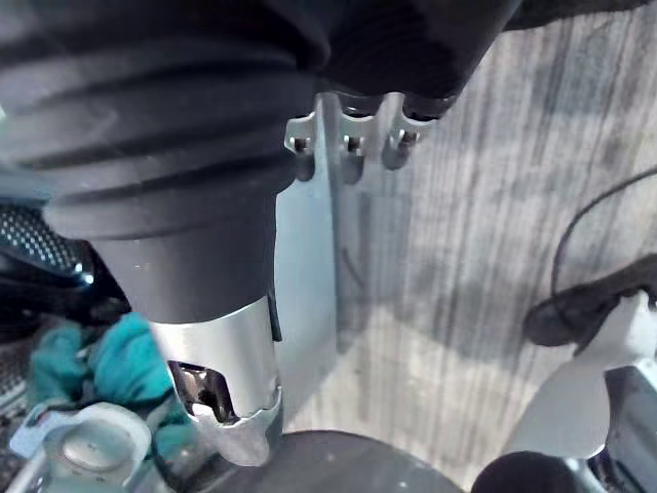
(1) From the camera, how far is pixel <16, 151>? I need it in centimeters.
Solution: About 4.5 cm.
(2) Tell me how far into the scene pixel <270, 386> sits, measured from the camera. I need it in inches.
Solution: About 3.3 in from the camera.
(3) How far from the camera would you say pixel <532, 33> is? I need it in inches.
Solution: I'd say 13.4 in.
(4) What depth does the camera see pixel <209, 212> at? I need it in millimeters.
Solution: 55 mm from the camera.
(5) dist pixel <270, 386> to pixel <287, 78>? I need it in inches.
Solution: Around 2.9 in, point to point.
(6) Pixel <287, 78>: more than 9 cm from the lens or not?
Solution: No
